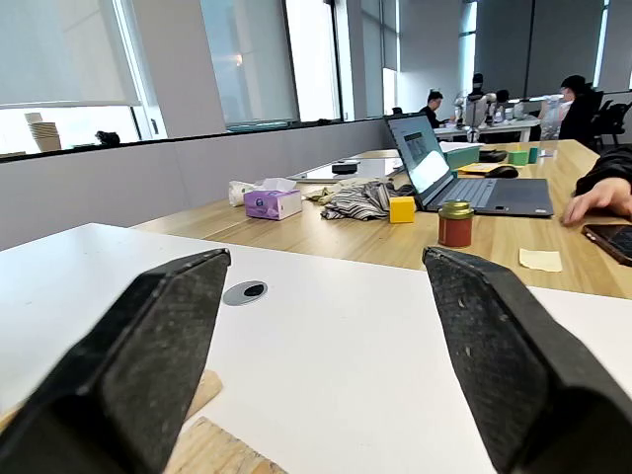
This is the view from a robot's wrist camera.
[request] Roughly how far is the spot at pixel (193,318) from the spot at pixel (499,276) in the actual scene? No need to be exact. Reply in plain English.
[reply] approx 7 centimetres
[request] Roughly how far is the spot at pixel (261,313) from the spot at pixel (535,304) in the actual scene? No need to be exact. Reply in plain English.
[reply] approx 34 centimetres
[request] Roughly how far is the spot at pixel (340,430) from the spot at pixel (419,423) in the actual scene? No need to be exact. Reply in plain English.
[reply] approx 6 centimetres
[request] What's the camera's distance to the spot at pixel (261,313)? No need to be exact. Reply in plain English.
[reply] That's 37 centimetres.
